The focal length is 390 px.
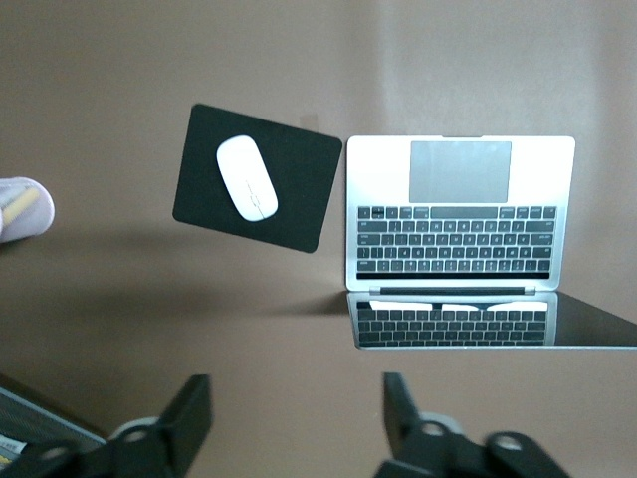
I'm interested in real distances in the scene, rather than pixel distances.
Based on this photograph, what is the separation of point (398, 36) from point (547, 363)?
0.511m

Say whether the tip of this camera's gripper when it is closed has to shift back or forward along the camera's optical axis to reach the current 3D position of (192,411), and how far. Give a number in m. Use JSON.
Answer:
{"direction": "back", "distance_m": 0.030}

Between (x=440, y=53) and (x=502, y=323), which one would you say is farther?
(x=440, y=53)

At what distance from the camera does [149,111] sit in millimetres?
510

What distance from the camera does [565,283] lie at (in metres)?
0.547

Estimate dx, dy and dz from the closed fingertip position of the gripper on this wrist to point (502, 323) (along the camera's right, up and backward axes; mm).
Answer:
(204, -23, -248)

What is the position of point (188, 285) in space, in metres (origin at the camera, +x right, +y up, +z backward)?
(-0.191, -0.060, -0.552)

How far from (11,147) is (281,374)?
490 mm

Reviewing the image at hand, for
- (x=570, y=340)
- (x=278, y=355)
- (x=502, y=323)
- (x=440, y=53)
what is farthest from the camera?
(x=278, y=355)

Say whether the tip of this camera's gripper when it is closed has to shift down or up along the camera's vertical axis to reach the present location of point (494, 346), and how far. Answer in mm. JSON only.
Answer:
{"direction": "down", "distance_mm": 32}

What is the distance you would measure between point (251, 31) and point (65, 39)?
24.2cm

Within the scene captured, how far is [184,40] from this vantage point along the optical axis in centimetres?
49.5

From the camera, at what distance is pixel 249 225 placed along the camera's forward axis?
21.11 inches

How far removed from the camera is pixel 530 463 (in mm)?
93

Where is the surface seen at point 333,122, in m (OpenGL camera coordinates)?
(0.016, 0.160, -0.511)

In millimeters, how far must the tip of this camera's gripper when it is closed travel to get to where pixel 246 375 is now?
446

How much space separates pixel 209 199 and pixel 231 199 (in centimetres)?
3.0

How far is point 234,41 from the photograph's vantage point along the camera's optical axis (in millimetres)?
495

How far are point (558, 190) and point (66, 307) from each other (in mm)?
717

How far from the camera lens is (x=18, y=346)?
57.1 centimetres

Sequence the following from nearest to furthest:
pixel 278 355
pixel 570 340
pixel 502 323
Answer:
pixel 570 340 < pixel 502 323 < pixel 278 355

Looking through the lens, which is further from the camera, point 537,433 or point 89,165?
point 537,433

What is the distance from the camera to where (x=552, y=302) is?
19.33 inches

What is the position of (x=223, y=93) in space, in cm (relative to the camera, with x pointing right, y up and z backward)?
(-12.9, 19.8, -50.6)

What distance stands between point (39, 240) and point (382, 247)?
1.594ft

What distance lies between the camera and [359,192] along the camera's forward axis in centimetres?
52.2
